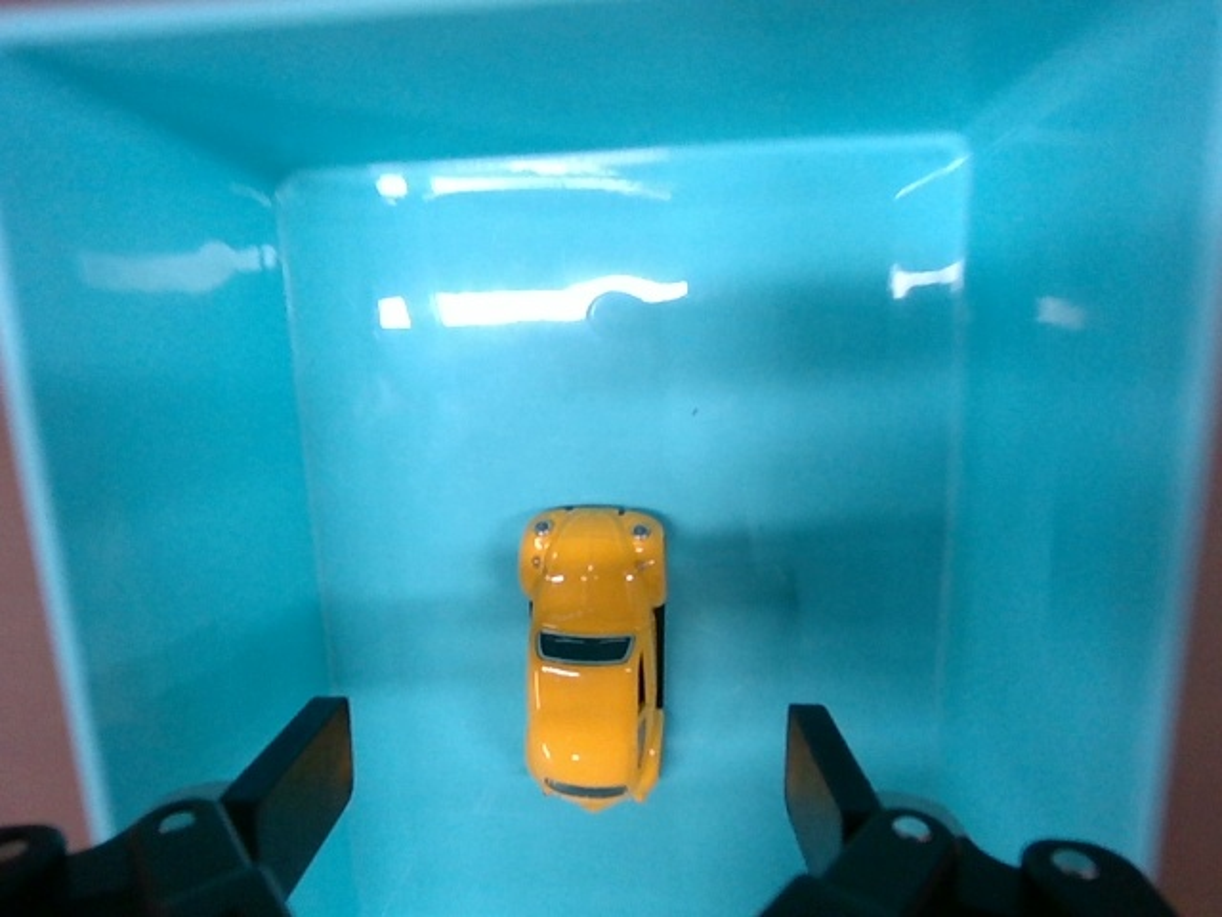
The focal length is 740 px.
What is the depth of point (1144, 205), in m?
0.158
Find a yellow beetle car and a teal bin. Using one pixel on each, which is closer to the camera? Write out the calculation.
Yellow beetle car: at (594, 669), depth ≈ 22.0 cm
Teal bin: at (174, 480), depth ≈ 19.3 cm
Compare the depths: 19.3 < 22.0
Closer to the camera: teal bin
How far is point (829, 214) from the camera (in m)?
0.221
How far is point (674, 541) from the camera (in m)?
0.246
